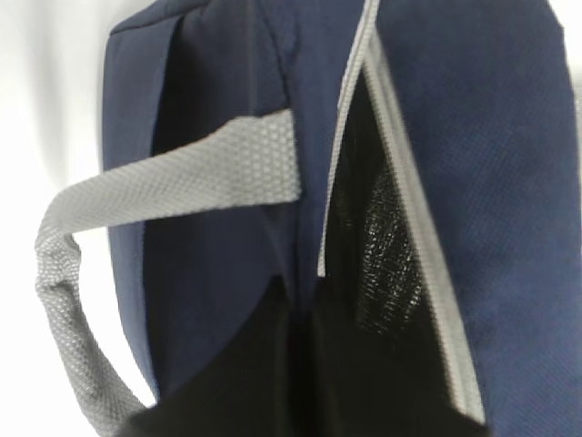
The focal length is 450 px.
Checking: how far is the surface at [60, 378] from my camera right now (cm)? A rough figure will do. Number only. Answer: 31
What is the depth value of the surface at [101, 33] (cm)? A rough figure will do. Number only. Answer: 29
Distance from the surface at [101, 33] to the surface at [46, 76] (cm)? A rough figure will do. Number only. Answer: 4
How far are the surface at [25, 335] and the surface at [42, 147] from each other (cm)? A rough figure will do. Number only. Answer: 12
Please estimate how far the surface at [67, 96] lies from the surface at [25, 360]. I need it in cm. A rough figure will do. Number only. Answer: 18
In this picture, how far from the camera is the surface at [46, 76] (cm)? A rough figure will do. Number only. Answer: 28
